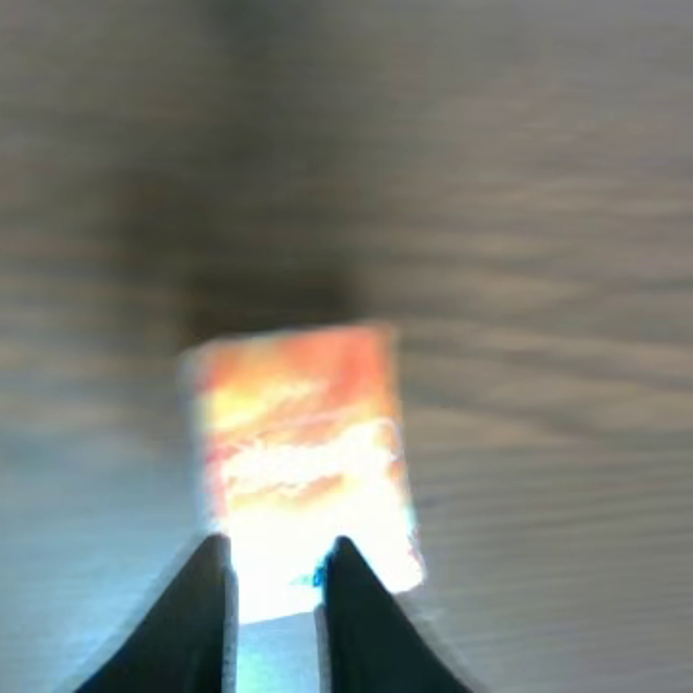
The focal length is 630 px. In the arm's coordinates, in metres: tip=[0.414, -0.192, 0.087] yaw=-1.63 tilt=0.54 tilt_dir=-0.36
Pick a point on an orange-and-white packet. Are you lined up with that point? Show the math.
Orange-and-white packet: pixel (295, 403)
Spot straight below the gripper: (223, 493)
Error right in the image ~ 0.019 m
Error up in the image ~ 0.023 m
Image right, in the arm's axes = (cos(yaw), sin(yaw)) = (cos(-1.63), sin(-1.63)) = (-0.059, -0.998)
Image up, in the arm's axes = (-sin(yaw), cos(yaw)) = (0.998, -0.059)
Move = error right * image right + error up * image up = 0.019 * (-0.059, -0.998) + 0.023 * (0.998, -0.059) = (0.022, -0.020) m
Target = tip + move = (0.414, -0.192) + (0.022, -0.020) = (0.436, -0.212) m
Distance to move = sqrt(0.022**2 + (-0.020)**2) = 0.030 m
Lined up (within 0.02 m)? 0.030 >= 0.02, so no
